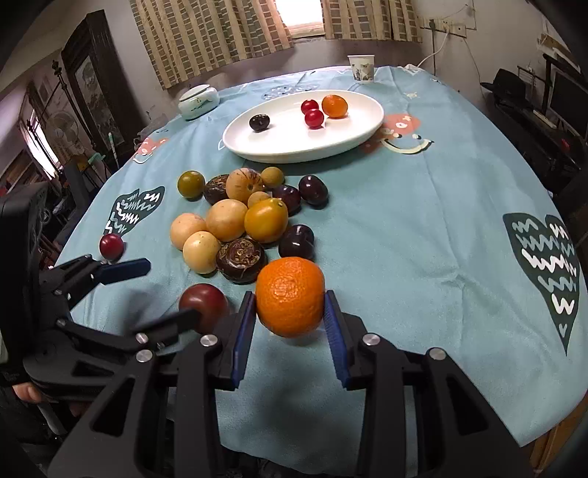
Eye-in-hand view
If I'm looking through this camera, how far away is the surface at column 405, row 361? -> 0.067 meters
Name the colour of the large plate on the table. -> White
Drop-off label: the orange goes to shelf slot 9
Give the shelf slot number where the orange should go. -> Slot 9
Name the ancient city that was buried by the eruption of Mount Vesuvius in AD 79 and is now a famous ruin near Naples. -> Pompeii
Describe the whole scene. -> A black gripper holds a round orange fruit above a table covered with a light blue cloth. Other round items, in shades of yellow, tan, dark red and brown, are grouped behind it, and a white plate with a few more sits further back. A white cup, a lidded white dish and patterned curtains are visible in the background.
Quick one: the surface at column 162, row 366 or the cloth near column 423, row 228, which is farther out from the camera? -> The cloth near column 423, row 228
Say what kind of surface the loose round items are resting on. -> They are resting on a table covered with a patterned cloth.
